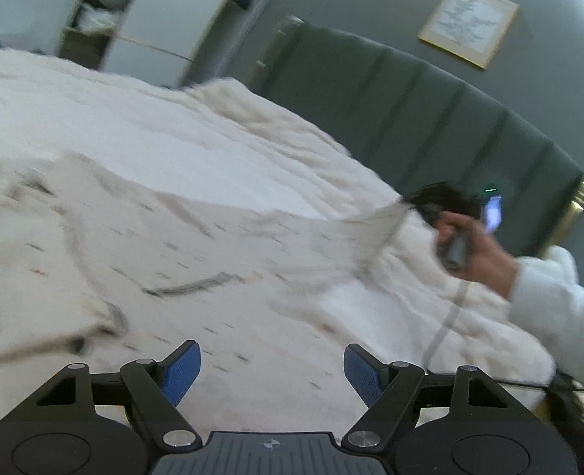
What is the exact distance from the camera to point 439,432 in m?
0.06

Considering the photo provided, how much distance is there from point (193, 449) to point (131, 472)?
0.048ft

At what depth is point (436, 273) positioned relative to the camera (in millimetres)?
694

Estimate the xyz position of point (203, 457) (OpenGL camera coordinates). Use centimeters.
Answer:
(-1.7, -4.3, -4.8)

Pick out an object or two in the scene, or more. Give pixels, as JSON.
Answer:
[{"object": "sleeve", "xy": [369, 229]}, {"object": "white blanket", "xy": [199, 146]}, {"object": "white plush toy", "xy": [564, 262]}, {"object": "dark green padded headboard", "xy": [427, 117]}]

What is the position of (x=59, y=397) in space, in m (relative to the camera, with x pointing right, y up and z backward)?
(-0.068, -0.044, -0.063)

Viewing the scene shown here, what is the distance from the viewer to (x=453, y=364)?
41.6cm

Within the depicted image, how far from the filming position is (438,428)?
5.7cm

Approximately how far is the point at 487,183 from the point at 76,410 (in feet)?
3.88

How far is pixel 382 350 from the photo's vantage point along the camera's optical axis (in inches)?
14.55

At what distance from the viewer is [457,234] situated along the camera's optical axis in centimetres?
35.1

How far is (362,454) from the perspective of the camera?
2.06 inches

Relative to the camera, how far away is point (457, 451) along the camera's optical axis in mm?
49

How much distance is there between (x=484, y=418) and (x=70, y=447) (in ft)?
0.32

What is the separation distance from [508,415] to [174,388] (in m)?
0.11
